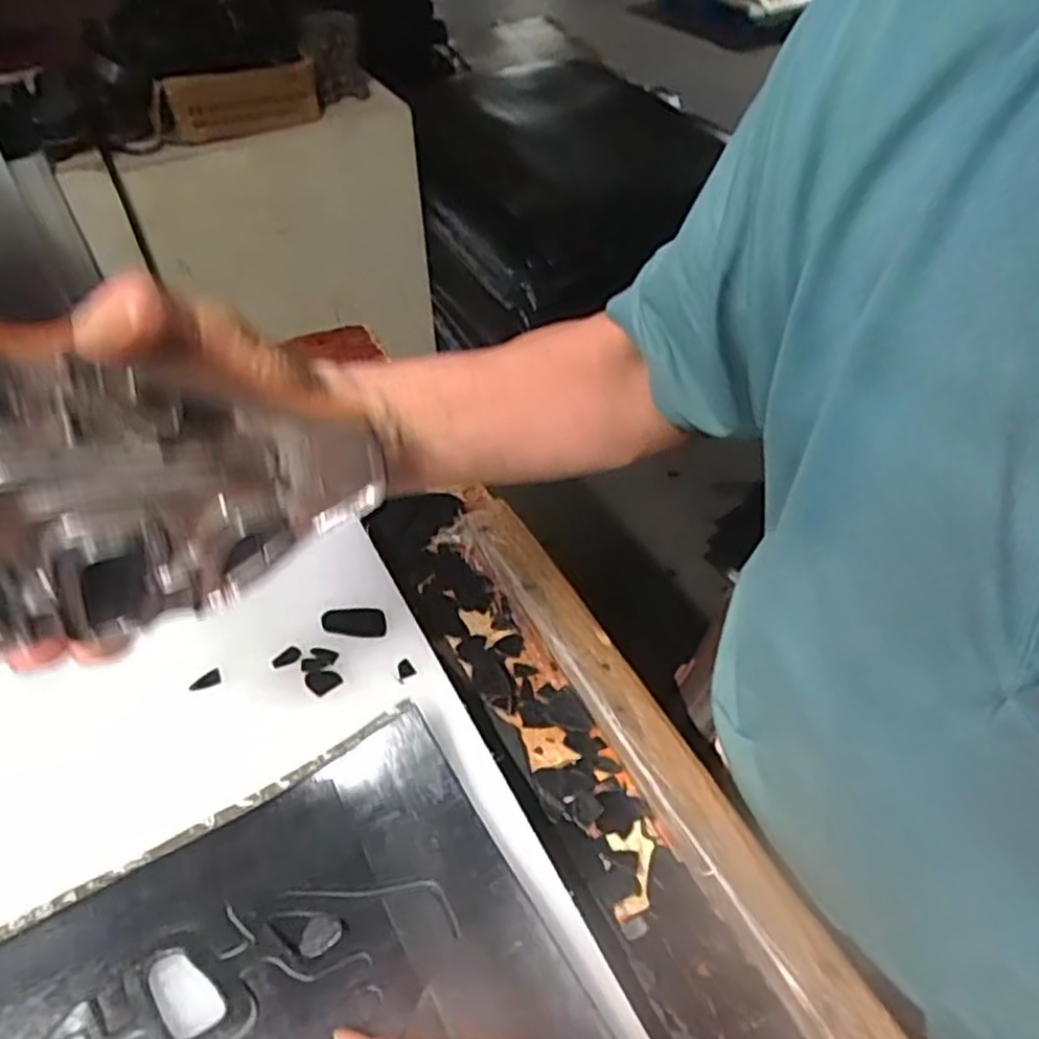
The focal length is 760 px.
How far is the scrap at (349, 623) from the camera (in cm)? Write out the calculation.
Opposite edges: (321, 623), (386, 623)
Physical size ≈ 4.0 cm
Apparent size = 386 - 321 = 65 px
Distance = focal length · physical size / apparent size = 760 · 4.0 / 65 = 46.8 cm
